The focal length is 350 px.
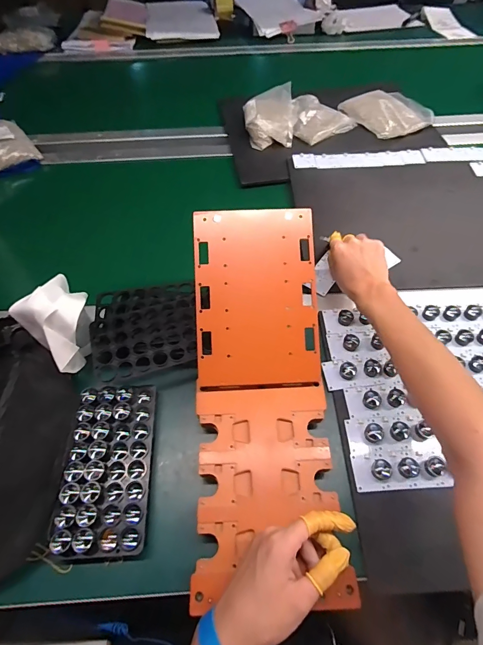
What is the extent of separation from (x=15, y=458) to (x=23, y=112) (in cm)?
112.9

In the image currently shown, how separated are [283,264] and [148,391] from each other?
25.4cm

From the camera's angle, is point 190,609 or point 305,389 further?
point 305,389

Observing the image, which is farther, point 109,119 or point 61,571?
point 109,119

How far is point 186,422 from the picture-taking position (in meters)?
0.48

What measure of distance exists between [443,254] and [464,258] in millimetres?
45

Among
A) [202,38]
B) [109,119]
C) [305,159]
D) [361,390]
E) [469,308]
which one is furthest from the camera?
[109,119]

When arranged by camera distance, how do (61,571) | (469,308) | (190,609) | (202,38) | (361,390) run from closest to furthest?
(190,609) → (61,571) → (361,390) → (469,308) → (202,38)

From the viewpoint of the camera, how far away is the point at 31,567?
0.39 m

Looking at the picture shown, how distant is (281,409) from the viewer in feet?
1.48

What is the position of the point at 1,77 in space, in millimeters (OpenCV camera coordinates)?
(-700, -714, 1018)

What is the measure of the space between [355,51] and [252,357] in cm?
123.1

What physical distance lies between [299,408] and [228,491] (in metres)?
0.13

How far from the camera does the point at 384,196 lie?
79.5 centimetres

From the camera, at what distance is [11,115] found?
1076 mm

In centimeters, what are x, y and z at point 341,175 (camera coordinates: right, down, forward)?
(21.8, -31.9, 75.7)

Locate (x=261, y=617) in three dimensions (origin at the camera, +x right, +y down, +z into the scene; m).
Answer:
(0.017, 0.252, 0.299)

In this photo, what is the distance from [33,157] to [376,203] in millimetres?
781

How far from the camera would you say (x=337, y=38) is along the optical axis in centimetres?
113.3

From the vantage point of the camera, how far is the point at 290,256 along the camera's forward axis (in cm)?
47.1

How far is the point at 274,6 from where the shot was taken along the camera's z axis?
1.15 m

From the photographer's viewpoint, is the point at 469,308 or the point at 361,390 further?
the point at 469,308

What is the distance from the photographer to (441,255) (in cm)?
83.2
